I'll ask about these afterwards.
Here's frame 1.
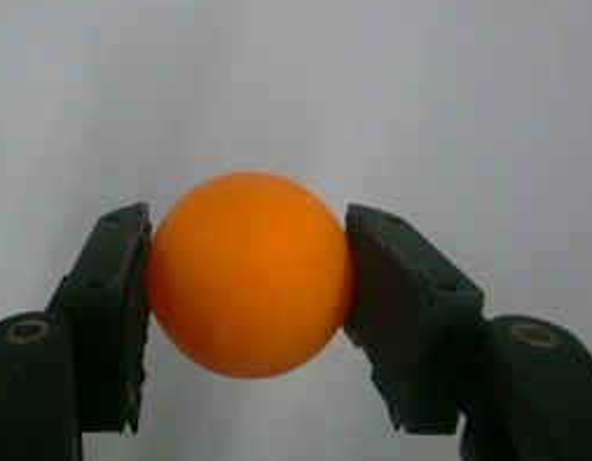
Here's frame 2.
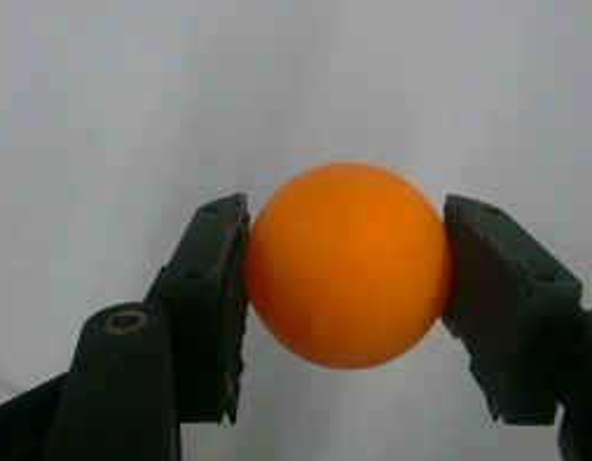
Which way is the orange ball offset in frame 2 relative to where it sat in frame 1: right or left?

right

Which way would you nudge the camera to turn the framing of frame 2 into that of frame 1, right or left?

right

